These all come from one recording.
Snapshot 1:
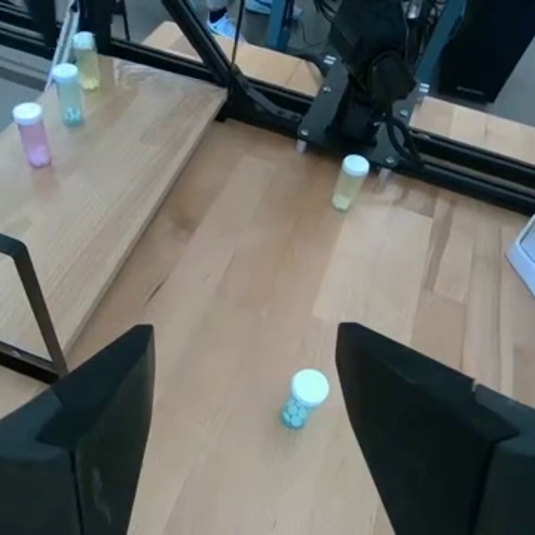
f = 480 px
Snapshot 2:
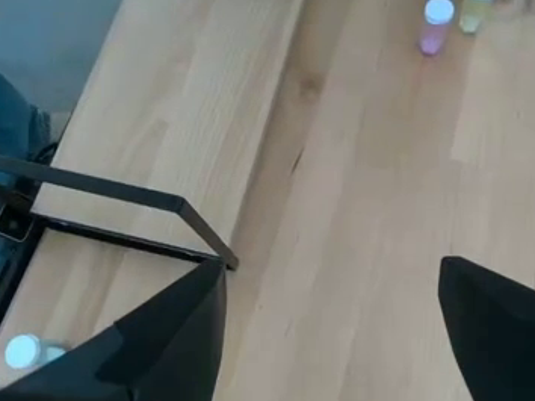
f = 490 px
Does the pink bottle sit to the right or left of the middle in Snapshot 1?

left

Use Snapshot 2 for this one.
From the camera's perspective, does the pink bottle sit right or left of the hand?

right

